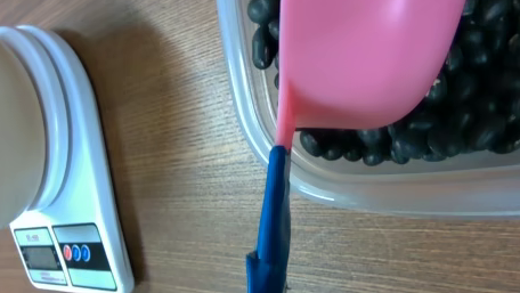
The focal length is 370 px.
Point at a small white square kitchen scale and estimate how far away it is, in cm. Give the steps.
Pixel: (67, 232)
Endpoints: (24, 27), (80, 292)
Span in pixels = sqrt((80 - 24)**2 + (292 - 27)**2) = 271 px
Physical span ~ 21.0 cm
Distance from the camera = focal length * physical span / span in pixels = 370 * 21.0 / 271 = 28.7 cm
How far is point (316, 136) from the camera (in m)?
0.12
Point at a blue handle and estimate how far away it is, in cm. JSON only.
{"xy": [267, 259], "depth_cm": 7.9}
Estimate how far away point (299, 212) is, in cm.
20.1
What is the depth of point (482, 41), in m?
0.11
